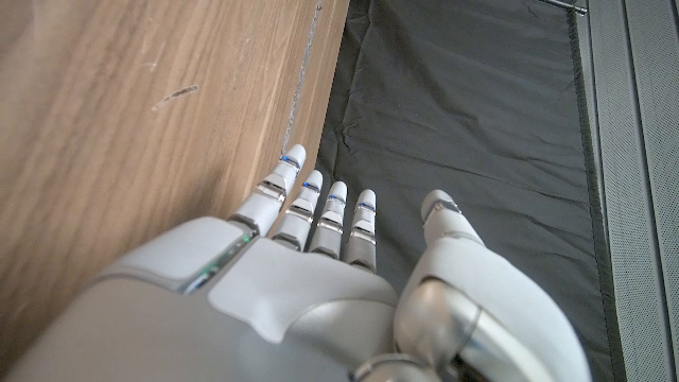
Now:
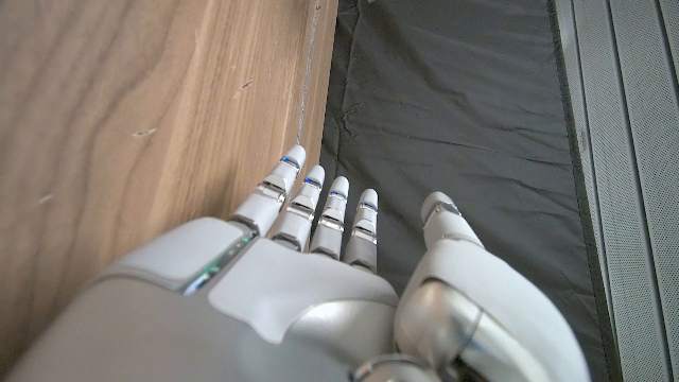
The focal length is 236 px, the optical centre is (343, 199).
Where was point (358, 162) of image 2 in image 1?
[355, 181]
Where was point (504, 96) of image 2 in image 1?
[518, 122]
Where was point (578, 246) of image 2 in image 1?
[594, 296]
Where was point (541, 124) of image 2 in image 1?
[557, 156]
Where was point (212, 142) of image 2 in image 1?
[89, 180]
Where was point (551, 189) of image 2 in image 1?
[565, 228]
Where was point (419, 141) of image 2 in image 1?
[424, 164]
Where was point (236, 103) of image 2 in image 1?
[155, 117]
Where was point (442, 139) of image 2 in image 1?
[449, 163]
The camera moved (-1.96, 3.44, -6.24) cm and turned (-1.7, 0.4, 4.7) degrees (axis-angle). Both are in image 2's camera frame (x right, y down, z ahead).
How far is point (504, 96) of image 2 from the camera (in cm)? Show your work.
In image 1: (518, 122)
Lens distortion: small, but non-square pixels can throw off triangulation
Depth by eye: about 80.6 cm
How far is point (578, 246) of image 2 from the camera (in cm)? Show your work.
In image 1: (594, 296)
Lens distortion: small, but non-square pixels can throw off triangulation
Depth by eye: about 69.2 cm
